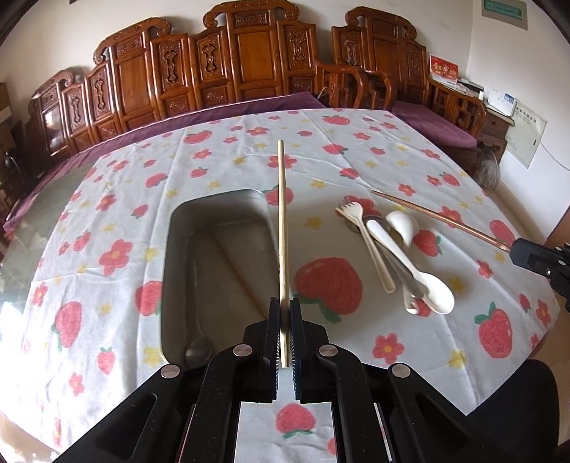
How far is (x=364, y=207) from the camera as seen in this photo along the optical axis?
1.134ft

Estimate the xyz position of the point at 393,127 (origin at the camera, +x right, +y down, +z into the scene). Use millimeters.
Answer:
(317, -310, 587)

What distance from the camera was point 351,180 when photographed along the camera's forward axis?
396 mm

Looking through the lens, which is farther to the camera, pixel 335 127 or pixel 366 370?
pixel 335 127

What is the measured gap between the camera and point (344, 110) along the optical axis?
0.670 m

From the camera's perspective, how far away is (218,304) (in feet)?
0.797

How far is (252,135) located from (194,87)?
2.814 ft

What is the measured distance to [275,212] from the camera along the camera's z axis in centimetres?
33.8

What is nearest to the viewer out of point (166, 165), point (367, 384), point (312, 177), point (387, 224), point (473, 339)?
point (367, 384)

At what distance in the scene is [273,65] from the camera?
104.7cm

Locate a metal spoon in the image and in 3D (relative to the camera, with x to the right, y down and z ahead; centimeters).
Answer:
(197, 348), at (-8.9, 11.7, 20.3)

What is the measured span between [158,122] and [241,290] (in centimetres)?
122.5

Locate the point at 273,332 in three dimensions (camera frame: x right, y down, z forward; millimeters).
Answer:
(-5, 41, 89)

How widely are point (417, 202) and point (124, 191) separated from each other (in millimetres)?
575

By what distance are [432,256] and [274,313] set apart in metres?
0.274

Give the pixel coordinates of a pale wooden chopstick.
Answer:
(282, 224)

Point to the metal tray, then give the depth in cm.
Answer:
[179,224], 28.1 cm

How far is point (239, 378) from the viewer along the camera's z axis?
67 millimetres

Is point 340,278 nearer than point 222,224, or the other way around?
point 340,278

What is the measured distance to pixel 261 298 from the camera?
0.815ft
